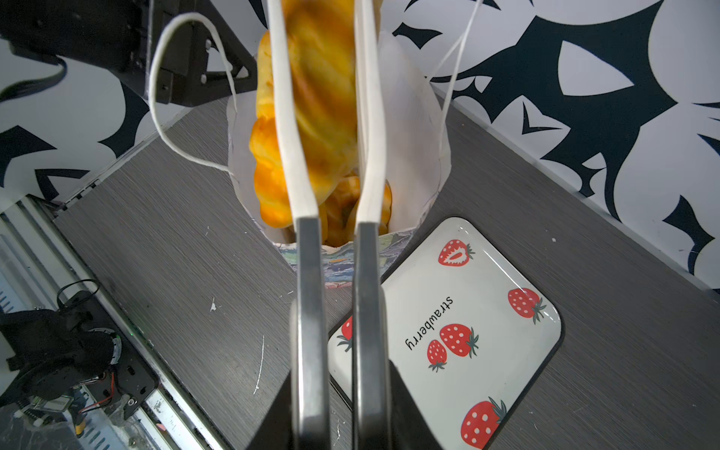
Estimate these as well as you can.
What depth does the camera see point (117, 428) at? Approximately 36.6cm
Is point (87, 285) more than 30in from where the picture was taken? No
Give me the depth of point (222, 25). Approximately 17.6cm
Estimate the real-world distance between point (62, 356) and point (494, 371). Approximately 59.4cm
